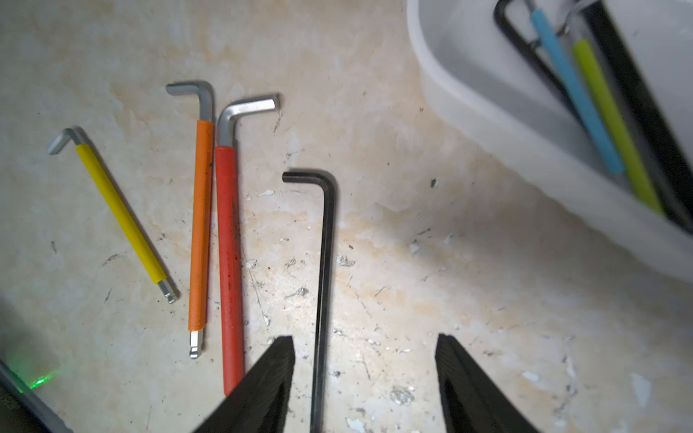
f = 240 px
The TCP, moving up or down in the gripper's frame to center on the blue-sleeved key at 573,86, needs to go 8.6 cm up.
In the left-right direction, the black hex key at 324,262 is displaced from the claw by 2.1 cm left.
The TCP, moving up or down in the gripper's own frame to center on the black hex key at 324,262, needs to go 2.3 cm down.
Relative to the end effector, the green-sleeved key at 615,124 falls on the right.
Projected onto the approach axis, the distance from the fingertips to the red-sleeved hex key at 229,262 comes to 8.7 cm.
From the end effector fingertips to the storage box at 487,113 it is 11.7 cm.
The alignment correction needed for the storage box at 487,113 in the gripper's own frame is 6.4 cm right and 7.6 cm up.
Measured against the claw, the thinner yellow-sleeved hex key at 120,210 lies left.
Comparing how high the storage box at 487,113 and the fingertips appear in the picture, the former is higher.
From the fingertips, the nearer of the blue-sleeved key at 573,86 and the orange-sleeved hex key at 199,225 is the orange-sleeved hex key.
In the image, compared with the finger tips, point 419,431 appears lower.
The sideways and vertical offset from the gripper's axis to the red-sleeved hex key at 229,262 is 9.5 cm left and 2.6 cm down.
